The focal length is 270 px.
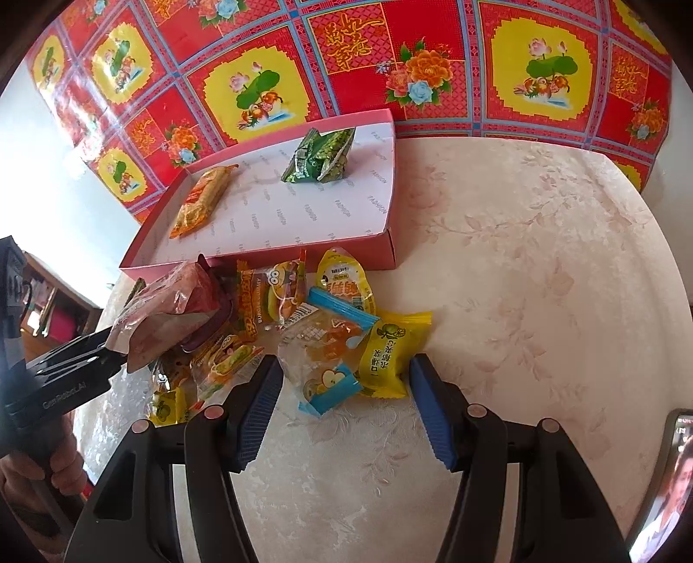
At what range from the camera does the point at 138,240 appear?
0.235 meters

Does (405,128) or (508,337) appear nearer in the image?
(508,337)

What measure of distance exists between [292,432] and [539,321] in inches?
5.71

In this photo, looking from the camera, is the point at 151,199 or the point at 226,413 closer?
the point at 226,413

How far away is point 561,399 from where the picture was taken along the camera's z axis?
9.3 centimetres

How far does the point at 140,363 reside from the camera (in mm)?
125

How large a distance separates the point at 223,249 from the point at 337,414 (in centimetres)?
16.7

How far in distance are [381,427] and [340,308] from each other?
0.061m

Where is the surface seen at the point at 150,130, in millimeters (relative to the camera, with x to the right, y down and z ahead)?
(-263, -214, 234)

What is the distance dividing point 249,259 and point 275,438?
4.15 inches

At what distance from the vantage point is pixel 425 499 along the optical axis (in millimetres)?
89

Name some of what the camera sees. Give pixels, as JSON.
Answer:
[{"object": "clear jelly packet", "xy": [320, 351]}]

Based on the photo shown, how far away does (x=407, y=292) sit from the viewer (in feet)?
0.488

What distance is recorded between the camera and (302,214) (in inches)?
8.04

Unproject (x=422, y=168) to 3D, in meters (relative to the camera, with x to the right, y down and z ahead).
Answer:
(0.064, -0.104, 0.204)

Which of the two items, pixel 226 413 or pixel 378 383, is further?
pixel 378 383

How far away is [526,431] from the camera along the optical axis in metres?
0.064

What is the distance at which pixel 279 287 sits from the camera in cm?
13.9
